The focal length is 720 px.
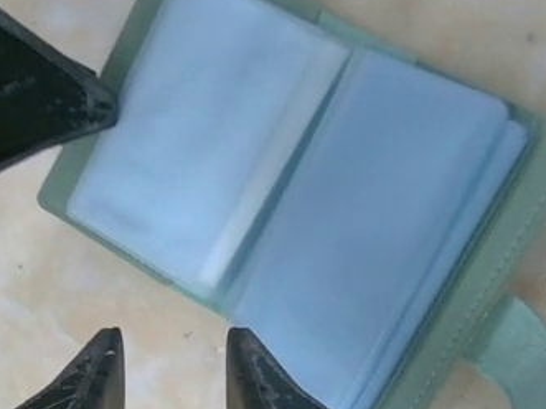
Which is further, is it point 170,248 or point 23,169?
point 23,169

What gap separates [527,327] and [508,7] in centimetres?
9.1

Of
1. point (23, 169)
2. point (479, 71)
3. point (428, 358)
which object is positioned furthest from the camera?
point (23, 169)

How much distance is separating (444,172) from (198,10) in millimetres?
95

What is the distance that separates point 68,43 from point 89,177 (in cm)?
6.6

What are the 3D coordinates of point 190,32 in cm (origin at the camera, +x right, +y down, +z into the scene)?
(-2.8, -5.6, 23.5)

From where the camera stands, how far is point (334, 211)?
0.715ft

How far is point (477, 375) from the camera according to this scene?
215 millimetres

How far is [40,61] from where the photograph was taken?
0.21 metres

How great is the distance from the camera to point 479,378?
215 mm

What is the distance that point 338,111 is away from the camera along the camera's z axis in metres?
0.22

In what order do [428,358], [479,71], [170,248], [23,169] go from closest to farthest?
[428,358] → [479,71] → [170,248] → [23,169]

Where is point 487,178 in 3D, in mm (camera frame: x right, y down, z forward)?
(56, -7, 197)

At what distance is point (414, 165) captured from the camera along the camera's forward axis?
0.678 feet

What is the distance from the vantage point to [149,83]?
0.24m

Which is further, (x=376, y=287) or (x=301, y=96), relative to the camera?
(x=301, y=96)

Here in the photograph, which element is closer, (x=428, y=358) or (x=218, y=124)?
(x=428, y=358)

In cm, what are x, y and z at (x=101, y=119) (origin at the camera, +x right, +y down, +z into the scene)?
(-5.7, -2.8, 23.2)

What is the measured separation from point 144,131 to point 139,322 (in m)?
0.07

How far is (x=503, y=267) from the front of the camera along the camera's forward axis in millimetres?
195

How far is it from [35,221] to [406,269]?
0.16m

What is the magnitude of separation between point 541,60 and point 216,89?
96 millimetres

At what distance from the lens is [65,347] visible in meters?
0.28
